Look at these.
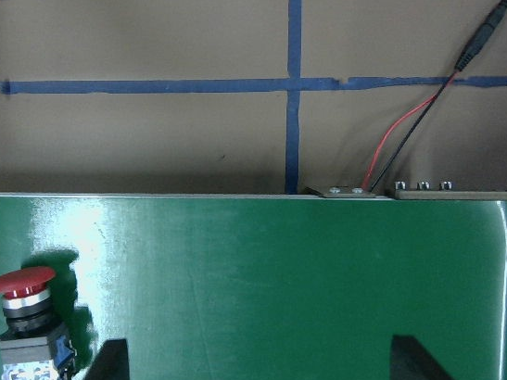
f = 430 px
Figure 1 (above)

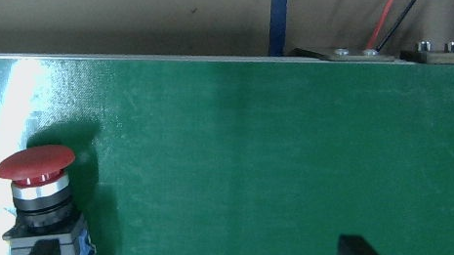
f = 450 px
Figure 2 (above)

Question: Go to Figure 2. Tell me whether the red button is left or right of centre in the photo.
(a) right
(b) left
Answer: (b)

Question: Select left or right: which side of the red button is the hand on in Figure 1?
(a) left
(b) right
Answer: (b)

